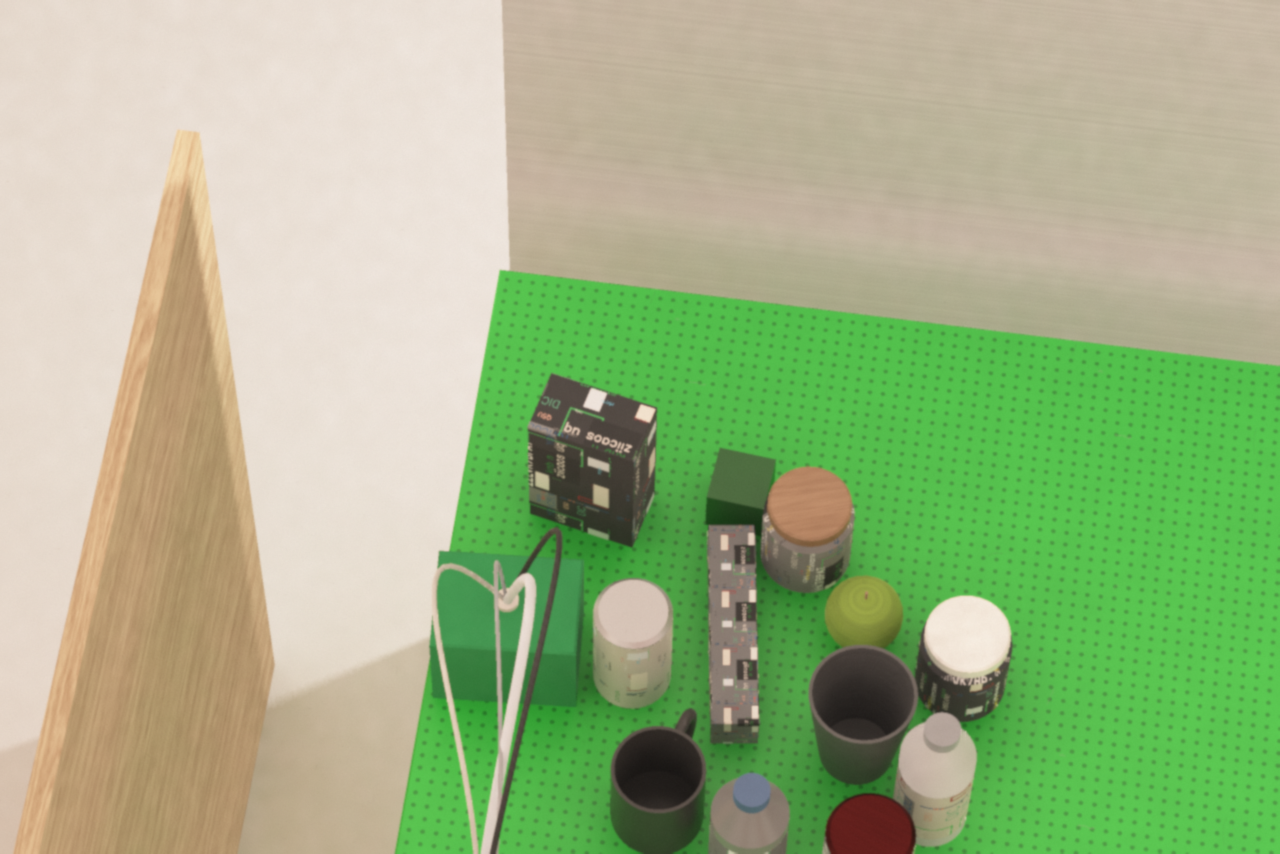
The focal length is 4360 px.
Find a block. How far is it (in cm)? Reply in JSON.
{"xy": [739, 489], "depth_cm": 374.8}
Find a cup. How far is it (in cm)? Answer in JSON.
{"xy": [861, 711], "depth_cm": 368.5}
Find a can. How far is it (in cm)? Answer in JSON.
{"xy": [632, 643], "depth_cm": 359.6}
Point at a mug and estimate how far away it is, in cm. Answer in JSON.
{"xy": [658, 787], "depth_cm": 366.1}
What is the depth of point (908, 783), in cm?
355.9
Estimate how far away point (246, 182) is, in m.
5.021
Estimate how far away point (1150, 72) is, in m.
3.697
